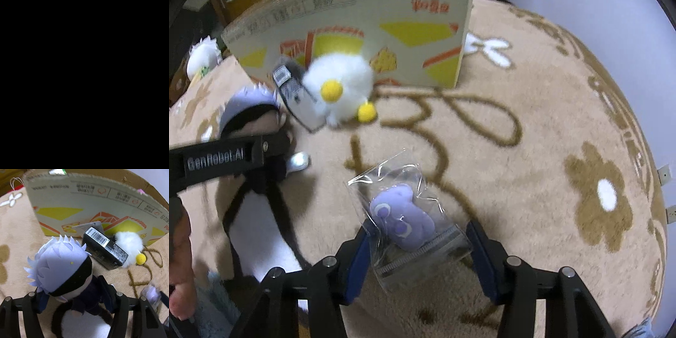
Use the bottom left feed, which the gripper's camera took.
Operator: How far is the cardboard box at column 91, row 204 from me, looking through this camera?
A. 40 millimetres
B. 158 millimetres
C. 20 millimetres
D. 79 millimetres
Robot: D
Operator: What's the distance from my viewpoint to the spot at pixel column 137, row 214?
A. 18 millimetres
B. 8 millimetres
C. 85 millimetres
D. 40 millimetres
Robot: C
Operator: Please tell me the depth of the white fluffy plush at column 129, row 245 as seen from the camera.
A. 13 millimetres
B. 52 millimetres
C. 104 millimetres
D. 26 millimetres
Robot: C
Operator: nearer the camera? the plush doll at column 62, row 269 or the barcode at column 97, row 236
A. the plush doll
B. the barcode
Robot: A
Operator: the spot at pixel column 127, row 225 vs the spot at pixel column 55, row 249, which is further away
A. the spot at pixel column 55, row 249
B. the spot at pixel column 127, row 225
Robot: B
Operator: Please compare the spot at pixel column 61, row 306 and the spot at pixel column 87, row 202 and say which is nearer to the camera.
A. the spot at pixel column 87, row 202
B. the spot at pixel column 61, row 306
Robot: A
Operator: Judging from the image, how far is the plush doll at column 62, row 269 from the cardboard box at column 91, row 204?
A. 69 millimetres
B. 109 millimetres
C. 44 millimetres
D. 28 millimetres
Robot: A
